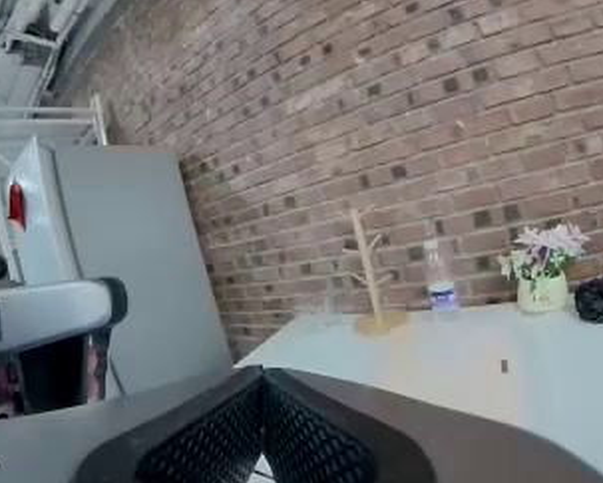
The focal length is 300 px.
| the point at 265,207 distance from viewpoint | 1.046 meters |
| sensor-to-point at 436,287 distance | 0.692 meters |
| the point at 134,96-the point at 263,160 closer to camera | The point at 263,160 |
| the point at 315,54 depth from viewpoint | 0.829 meters |
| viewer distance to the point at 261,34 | 0.885 meters |
